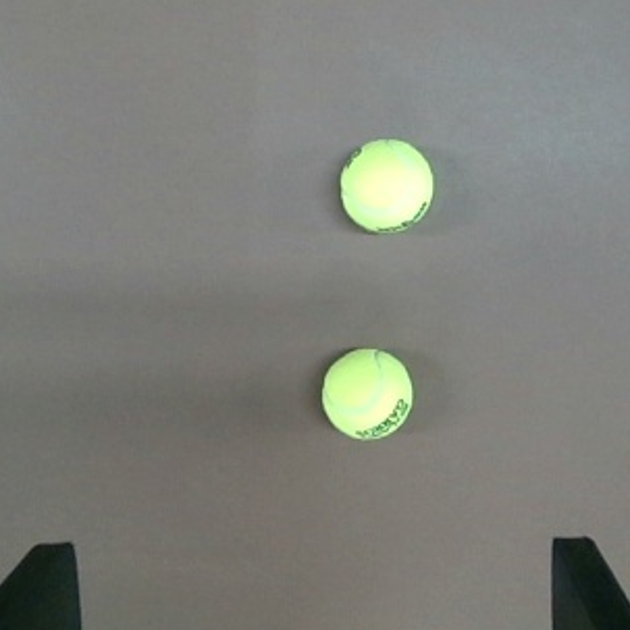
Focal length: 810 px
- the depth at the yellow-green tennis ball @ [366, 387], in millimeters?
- 573 mm
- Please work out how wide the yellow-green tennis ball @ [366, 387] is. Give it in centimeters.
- 6.5 cm
